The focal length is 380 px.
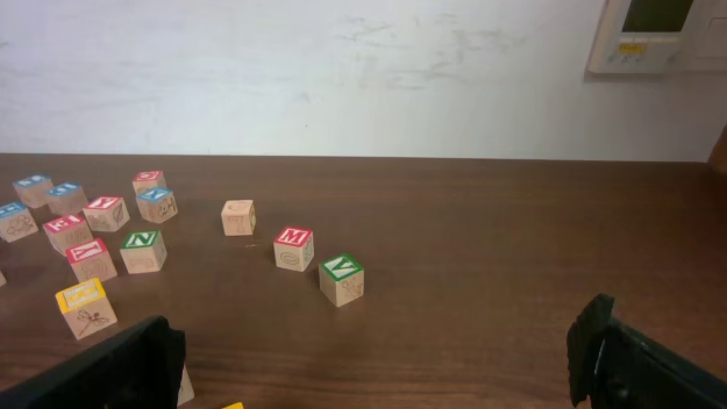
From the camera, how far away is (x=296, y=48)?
54.0cm

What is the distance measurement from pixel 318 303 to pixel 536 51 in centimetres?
46.8

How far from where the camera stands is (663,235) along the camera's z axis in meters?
0.439

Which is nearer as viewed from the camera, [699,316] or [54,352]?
[54,352]

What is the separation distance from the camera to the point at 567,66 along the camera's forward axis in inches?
21.61

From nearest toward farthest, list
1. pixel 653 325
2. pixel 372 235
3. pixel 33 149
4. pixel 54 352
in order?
pixel 54 352, pixel 653 325, pixel 372 235, pixel 33 149

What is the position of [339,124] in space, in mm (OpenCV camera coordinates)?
(-39, -126, 596)

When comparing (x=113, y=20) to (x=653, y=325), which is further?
(x=113, y=20)

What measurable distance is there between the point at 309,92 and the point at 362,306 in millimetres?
361

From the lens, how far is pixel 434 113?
58.5cm

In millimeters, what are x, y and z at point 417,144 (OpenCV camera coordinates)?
(86, -97, 611)

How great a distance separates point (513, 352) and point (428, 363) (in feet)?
0.226

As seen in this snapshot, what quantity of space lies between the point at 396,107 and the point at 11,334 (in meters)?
0.508

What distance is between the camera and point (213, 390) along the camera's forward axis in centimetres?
26.3

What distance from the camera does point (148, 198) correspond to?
437 millimetres

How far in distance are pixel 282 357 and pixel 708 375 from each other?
26.9cm

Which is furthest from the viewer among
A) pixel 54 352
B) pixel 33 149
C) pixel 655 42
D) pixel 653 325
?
pixel 33 149

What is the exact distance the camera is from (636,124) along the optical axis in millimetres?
590

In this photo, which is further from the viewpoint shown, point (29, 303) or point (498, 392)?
point (29, 303)

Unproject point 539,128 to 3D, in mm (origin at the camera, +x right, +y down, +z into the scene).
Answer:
(277, -120, 596)

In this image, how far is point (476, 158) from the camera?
0.622 metres

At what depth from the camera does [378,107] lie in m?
0.582

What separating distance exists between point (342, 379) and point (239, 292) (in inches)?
5.24
